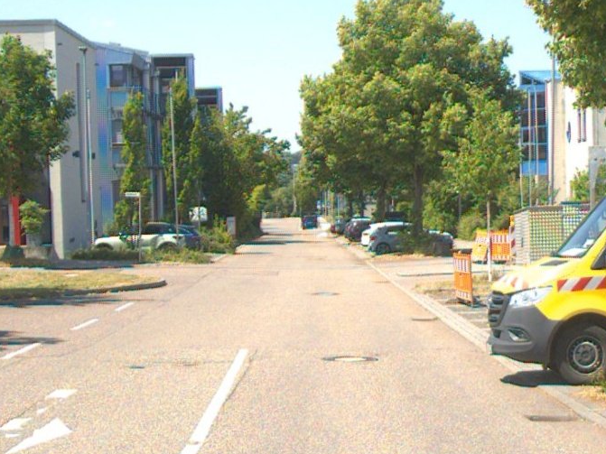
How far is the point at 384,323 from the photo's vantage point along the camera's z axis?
28026 mm

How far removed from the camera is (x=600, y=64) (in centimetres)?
1438

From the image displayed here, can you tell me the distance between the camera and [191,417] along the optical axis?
46.9 ft

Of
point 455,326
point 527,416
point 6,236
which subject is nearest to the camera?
point 527,416

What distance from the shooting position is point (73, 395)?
16606mm

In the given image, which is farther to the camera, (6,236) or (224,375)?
(6,236)

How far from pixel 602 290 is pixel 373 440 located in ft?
16.3

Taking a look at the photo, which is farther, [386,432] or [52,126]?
[52,126]

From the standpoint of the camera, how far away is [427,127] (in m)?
61.7

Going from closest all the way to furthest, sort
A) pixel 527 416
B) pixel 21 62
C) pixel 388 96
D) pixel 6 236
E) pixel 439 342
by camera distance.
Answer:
pixel 527 416
pixel 439 342
pixel 21 62
pixel 388 96
pixel 6 236

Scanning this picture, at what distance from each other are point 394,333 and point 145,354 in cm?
515

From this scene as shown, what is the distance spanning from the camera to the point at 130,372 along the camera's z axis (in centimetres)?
1946

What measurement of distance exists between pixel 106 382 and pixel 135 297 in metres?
21.3

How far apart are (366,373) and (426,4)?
1841 inches

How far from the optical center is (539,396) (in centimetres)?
1554

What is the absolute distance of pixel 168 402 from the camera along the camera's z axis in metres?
15.6

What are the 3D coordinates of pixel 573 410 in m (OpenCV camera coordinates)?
(2.67, 1.73, 14.21)

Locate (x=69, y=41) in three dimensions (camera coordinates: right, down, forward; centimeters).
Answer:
(-1044, -800, 6717)

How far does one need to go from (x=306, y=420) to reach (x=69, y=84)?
53991 millimetres

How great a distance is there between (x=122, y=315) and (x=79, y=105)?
1524 inches

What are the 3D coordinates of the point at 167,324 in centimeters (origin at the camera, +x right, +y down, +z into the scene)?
(-265, 183, 2905)

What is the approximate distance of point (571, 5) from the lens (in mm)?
13719
